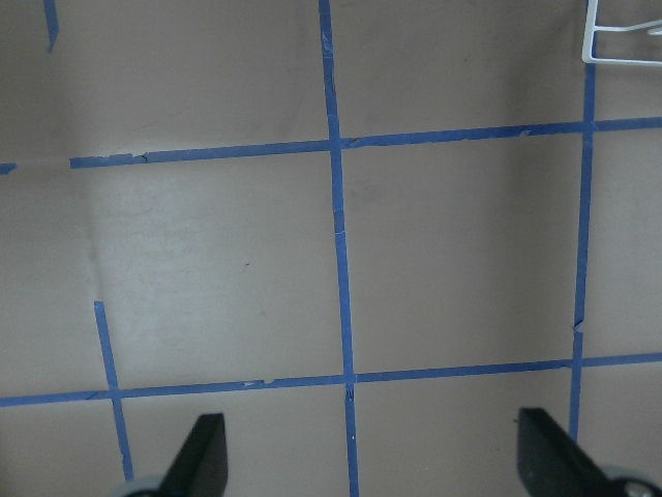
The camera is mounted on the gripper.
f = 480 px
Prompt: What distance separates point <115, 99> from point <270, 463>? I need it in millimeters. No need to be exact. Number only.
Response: 403

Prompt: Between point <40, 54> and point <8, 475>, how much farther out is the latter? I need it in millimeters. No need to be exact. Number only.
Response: 93

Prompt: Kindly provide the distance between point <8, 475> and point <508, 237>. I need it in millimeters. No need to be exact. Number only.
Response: 594

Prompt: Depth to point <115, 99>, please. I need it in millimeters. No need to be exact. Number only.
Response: 443

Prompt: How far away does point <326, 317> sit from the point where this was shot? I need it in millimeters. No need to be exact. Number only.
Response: 490

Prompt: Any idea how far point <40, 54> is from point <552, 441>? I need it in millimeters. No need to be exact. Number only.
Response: 500

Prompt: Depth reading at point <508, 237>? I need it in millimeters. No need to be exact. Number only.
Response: 473

